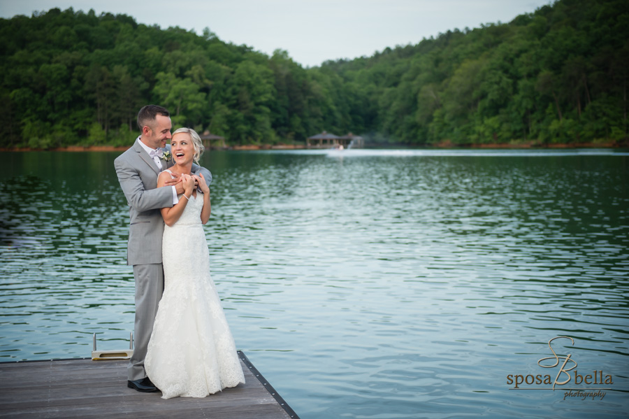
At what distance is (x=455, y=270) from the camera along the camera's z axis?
14.1 m

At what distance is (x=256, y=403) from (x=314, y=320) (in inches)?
210

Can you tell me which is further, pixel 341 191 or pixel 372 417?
pixel 341 191

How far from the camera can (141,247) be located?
215 inches

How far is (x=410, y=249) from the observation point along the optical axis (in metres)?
16.8

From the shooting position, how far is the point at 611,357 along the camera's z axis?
8.66 meters

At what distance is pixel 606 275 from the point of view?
13.4 m

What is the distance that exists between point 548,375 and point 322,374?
110 inches

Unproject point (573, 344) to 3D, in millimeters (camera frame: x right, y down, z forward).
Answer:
(3608, 1879, 9211)

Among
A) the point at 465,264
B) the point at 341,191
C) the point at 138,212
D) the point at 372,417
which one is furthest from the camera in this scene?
the point at 341,191

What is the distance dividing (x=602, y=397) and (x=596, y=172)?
131 ft

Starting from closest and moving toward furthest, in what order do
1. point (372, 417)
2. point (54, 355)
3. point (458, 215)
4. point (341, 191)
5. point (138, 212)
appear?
1. point (138, 212)
2. point (372, 417)
3. point (54, 355)
4. point (458, 215)
5. point (341, 191)

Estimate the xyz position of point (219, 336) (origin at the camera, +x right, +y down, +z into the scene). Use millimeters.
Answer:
(-815, 1080, 5645)

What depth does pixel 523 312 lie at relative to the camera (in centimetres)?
1077

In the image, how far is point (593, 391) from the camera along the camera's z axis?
7676 mm

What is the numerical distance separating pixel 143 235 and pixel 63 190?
31.0 metres

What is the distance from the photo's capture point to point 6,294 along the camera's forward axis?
12164mm

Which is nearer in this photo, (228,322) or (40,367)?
(40,367)

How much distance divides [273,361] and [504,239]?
36.6ft

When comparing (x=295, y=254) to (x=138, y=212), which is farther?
(x=295, y=254)

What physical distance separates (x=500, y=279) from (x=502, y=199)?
16.6 metres

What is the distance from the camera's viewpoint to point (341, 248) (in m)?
17.0

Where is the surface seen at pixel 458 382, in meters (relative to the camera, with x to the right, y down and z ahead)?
(1.70, 2.05, 7.83)
